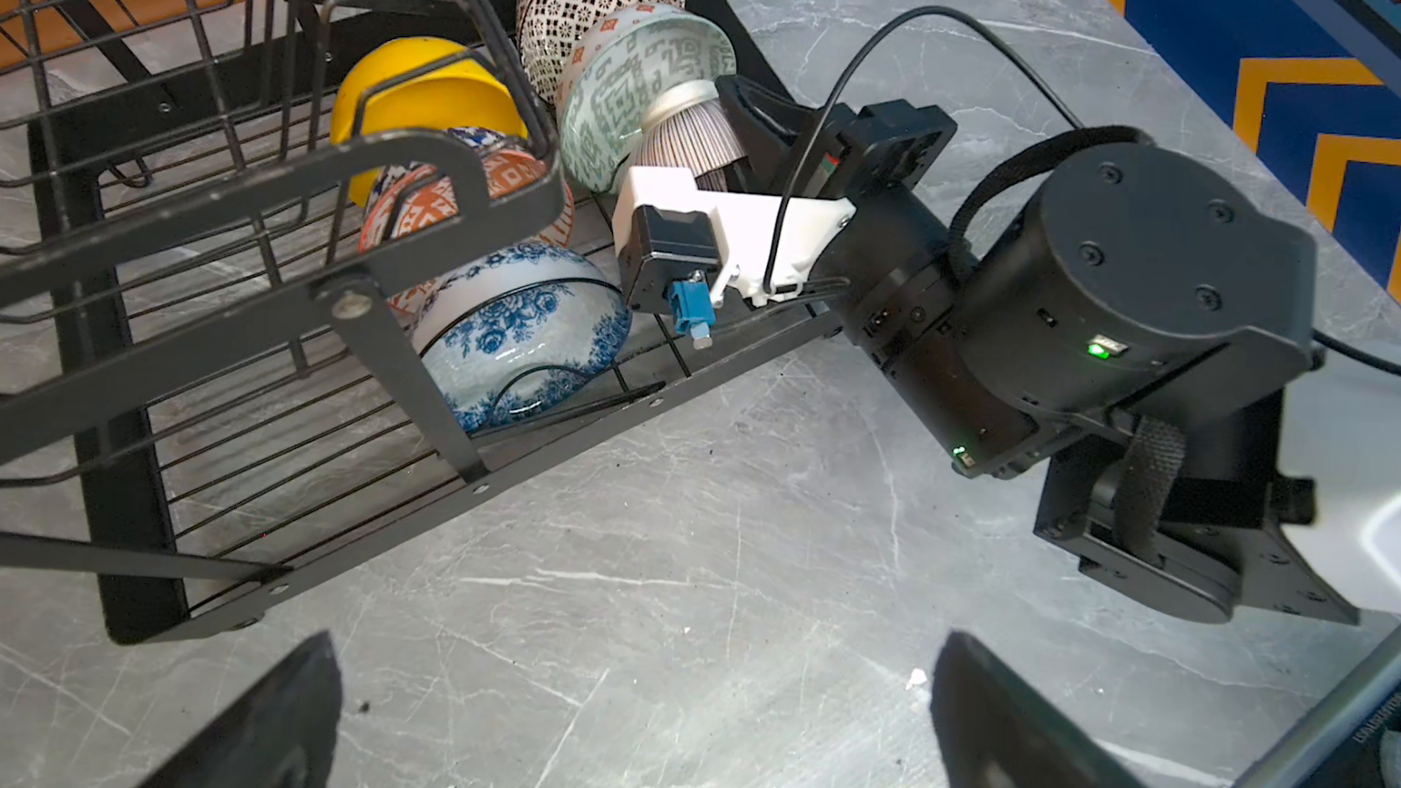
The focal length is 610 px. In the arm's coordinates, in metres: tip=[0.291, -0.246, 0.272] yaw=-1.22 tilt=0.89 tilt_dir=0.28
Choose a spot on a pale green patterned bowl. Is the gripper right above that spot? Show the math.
Pale green patterned bowl: pixel (640, 68)
Spot straight below the gripper: (592, 634)
Error right in the picture: about 0.017 m
Error up in the picture: about 0.263 m
Picture right, in the arm's axes = (cos(yaw), sin(yaw)) = (cos(-1.22), sin(-1.22)) = (0.344, -0.939)
Picture up, in the arm's axes = (-sin(yaw), cos(yaw)) = (0.939, 0.344)
Move = error right * picture right + error up * picture up = 0.017 * (0.344, -0.939) + 0.263 * (0.939, 0.344) = (0.253, 0.075) m
Goal = tip + move = (0.291, -0.246) + (0.253, 0.075) = (0.544, -0.171) m
Length of the move = sqrt(0.253^2 + 0.075^2) = 0.264 m
Lined up (within 0.02 m)? 0.264 >= 0.02, so no
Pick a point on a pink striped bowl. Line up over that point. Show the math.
Pink striped bowl: pixel (681, 139)
Spot straight below the gripper: (592, 634)
Error right in the picture: about 0.037 m
Error up in the picture: about 0.215 m
Picture right, in the arm's axes = (cos(yaw), sin(yaw)) = (cos(-1.22), sin(-1.22)) = (0.344, -0.939)
Picture up, in the arm's axes = (-sin(yaw), cos(yaw)) = (0.939, 0.344)
Move = error right * picture right + error up * picture up = 0.037 * (0.344, -0.939) + 0.215 * (0.939, 0.344) = (0.215, 0.039) m
Goal = tip + move = (0.291, -0.246) + (0.215, 0.039) = (0.506, -0.207) m
Length of the move = sqrt(0.215^2 + 0.039^2) = 0.219 m
Lined up before moving (within 0.02 m)? 0.219 >= 0.02, so no
